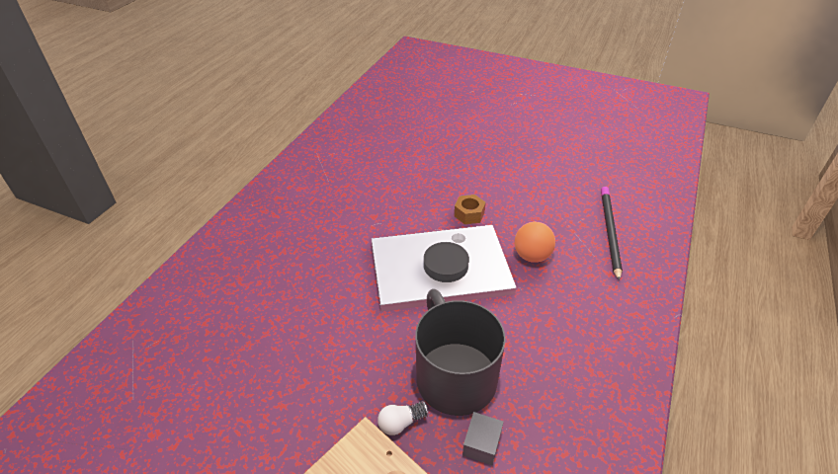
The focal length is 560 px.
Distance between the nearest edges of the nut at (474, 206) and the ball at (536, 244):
5.4 cm
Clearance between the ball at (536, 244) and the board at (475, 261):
1.4 cm
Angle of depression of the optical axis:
44 deg
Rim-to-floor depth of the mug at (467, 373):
6.1 cm
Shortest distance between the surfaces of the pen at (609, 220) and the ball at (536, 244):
6.3 cm
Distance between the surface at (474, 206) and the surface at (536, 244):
11.1 cm
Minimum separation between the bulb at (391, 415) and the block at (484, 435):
3.5 cm
